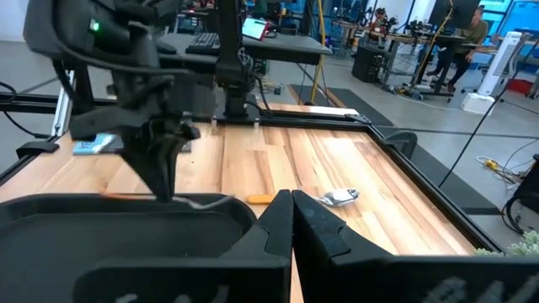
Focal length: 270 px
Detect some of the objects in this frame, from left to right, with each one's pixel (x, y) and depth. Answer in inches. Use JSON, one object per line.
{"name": "black plastic tray", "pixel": [47, 241], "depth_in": 13.2}
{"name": "spoon with orange handle", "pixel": [341, 197], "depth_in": 18.1}
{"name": "white tower fan", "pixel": [480, 102], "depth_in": 154.3}
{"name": "green plant", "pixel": [529, 246], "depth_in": 10.5}

